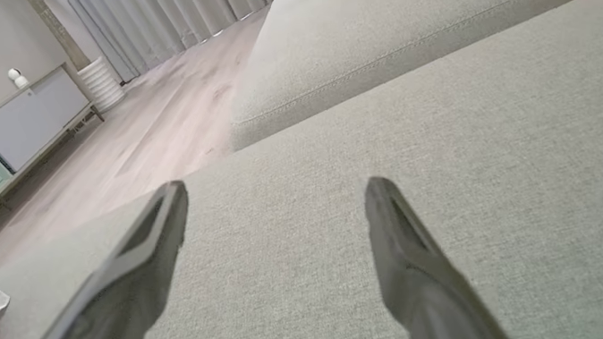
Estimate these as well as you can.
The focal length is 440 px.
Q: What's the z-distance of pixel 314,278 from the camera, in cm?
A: roughly 26.4 cm
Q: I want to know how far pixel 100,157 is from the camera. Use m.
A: roughly 2.400 m
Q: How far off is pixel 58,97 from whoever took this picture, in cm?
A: roughly 284.9 cm
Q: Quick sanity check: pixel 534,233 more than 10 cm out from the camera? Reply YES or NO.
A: YES
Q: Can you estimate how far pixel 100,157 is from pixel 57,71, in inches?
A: roughly 39.3 in
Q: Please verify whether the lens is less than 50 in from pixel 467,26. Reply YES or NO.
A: YES
